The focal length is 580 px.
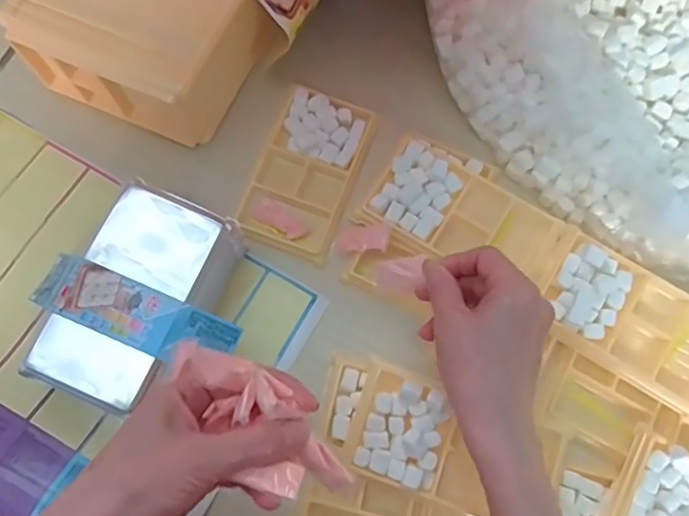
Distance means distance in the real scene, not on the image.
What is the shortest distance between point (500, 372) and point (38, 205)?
0.347 metres

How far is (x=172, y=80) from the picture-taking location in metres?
0.383

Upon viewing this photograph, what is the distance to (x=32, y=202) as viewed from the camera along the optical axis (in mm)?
428

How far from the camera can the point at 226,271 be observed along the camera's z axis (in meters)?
0.405

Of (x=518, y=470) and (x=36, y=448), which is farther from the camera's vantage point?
(x=36, y=448)

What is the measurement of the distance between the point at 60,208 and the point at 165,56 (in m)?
0.140

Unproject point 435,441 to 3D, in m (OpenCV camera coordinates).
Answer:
(0.059, 0.118, 0.371)

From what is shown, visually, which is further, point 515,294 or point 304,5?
point 304,5

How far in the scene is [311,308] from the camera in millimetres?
421

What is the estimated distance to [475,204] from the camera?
0.423 metres

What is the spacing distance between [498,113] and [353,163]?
0.117 metres

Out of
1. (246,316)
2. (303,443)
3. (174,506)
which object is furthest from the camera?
(246,316)

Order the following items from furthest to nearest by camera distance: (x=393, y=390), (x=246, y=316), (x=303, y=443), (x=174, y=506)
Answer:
(x=246, y=316), (x=393, y=390), (x=303, y=443), (x=174, y=506)

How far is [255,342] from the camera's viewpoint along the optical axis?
41.2 cm

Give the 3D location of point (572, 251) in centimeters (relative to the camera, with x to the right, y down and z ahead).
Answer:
(16.4, -0.5, 41.5)

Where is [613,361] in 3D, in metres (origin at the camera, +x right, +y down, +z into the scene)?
(0.185, 0.072, 0.398)

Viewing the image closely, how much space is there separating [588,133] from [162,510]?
368mm

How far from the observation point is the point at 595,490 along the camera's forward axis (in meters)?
0.388

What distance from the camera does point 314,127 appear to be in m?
0.448

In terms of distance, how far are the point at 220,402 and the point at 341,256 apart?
6.33 inches

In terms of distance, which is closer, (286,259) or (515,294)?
(515,294)

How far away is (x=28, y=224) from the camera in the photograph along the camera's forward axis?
1.388 ft

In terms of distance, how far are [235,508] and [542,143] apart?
336 millimetres
